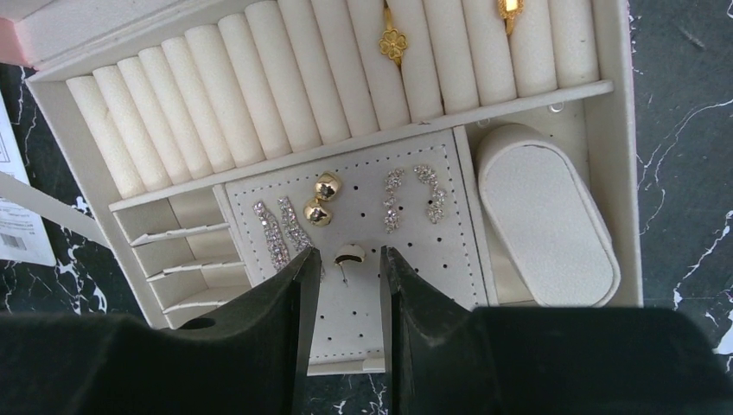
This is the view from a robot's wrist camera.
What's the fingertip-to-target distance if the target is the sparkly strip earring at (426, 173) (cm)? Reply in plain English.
4.5 cm, roughly.
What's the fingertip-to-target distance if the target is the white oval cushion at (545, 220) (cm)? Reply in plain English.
7.5 cm, roughly.
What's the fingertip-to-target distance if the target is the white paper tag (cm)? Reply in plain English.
31.7 cm, roughly.
